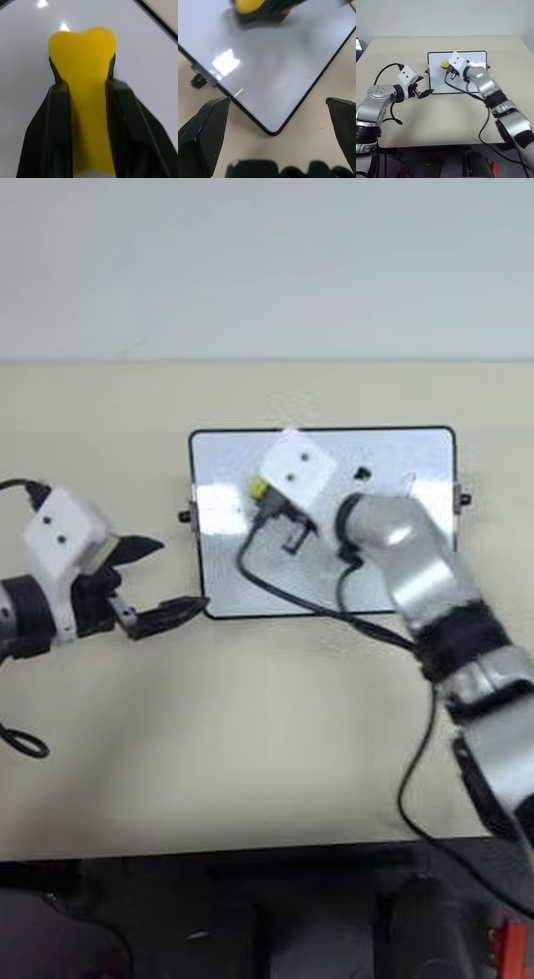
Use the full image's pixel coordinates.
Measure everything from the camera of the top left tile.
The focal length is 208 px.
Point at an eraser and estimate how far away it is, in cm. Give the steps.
Pixel: (83, 60)
Edges: (82, 32), (84, 172)
Size in pixels = sqrt((84 - 82)^2 + (172 - 32)^2) = 140 px
Real size: about 6.8 cm
Depth = focal length * real size / size in pixels = 208 * 6.8 / 140 = 10.1 cm
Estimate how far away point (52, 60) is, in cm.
10.5
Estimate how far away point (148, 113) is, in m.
0.073
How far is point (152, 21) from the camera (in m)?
0.126
